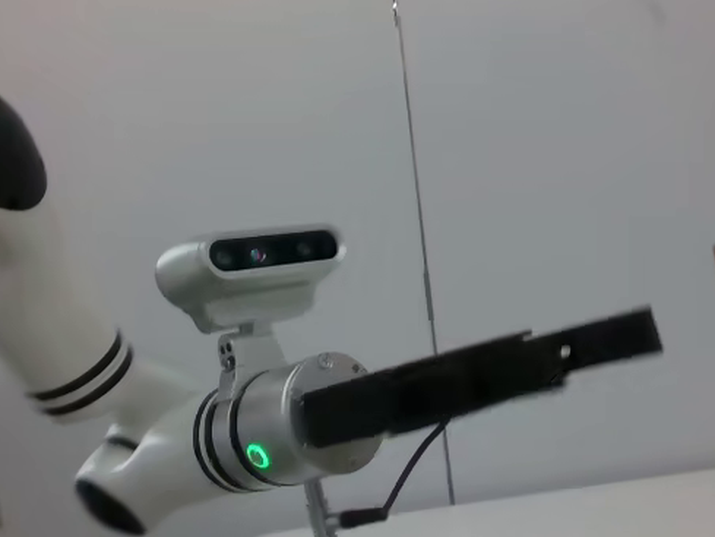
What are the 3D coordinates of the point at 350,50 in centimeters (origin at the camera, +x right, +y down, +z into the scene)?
(-0.6, -19.6, 80.1)

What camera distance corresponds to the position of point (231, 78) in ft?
2.638

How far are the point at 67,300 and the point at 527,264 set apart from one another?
480mm

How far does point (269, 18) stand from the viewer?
2.620 feet

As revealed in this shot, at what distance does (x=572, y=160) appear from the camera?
81.5cm

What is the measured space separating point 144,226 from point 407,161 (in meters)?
0.245

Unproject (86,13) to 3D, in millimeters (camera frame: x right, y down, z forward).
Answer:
(-235, -222, 797)

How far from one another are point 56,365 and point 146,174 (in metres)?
0.393

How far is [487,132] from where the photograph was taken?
810mm

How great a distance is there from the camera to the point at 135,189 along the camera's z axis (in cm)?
81.1

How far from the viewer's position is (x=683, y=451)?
0.842 metres

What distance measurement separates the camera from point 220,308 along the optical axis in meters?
0.419

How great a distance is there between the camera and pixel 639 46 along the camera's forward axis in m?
0.808

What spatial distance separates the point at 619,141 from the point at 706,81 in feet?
0.321

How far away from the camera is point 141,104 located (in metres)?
0.805

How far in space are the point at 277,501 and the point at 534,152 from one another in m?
0.403

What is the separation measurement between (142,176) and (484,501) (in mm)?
437

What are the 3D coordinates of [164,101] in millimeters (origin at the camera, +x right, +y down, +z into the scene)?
(-171, -149, 805)
